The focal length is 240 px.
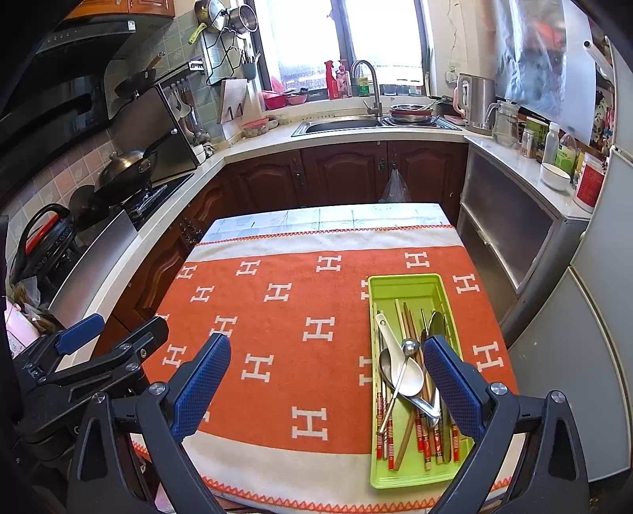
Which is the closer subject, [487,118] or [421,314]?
[421,314]

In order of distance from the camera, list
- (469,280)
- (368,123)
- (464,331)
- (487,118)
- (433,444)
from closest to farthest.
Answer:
(433,444)
(464,331)
(469,280)
(487,118)
(368,123)

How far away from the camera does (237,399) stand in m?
0.35

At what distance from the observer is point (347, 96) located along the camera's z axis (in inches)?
51.56

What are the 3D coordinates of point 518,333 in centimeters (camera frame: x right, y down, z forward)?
(84.2, 27.8, 78.9)

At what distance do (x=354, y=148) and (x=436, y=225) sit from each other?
2.106 feet

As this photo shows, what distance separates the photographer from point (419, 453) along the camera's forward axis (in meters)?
0.25

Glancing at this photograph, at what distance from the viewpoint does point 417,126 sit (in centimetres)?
99.5

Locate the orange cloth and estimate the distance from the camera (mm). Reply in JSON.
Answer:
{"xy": [277, 328], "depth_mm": 447}

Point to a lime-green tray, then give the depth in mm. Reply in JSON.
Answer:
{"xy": [404, 282], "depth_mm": 434}

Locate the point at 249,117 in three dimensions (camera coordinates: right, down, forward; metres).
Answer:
(-0.518, -1.025, 1.339)

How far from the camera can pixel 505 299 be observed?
0.79 m

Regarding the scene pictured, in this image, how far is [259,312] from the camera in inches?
18.95

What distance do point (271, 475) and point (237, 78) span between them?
1.77 m

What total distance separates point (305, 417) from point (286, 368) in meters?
0.10

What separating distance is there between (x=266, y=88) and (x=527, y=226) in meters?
1.76

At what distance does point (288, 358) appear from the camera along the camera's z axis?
39.8cm

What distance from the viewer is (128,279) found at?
0.52 metres

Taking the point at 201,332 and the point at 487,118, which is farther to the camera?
the point at 487,118
